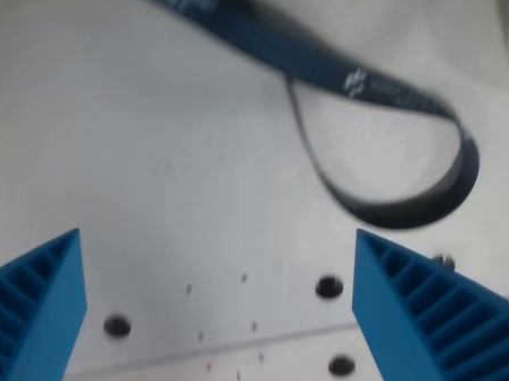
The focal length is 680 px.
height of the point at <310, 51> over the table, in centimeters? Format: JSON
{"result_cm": 1.6}
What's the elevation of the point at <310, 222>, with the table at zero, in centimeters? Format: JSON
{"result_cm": 0.0}
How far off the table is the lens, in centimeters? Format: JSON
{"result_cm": 38.9}
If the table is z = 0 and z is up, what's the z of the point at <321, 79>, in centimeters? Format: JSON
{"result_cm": 1.7}
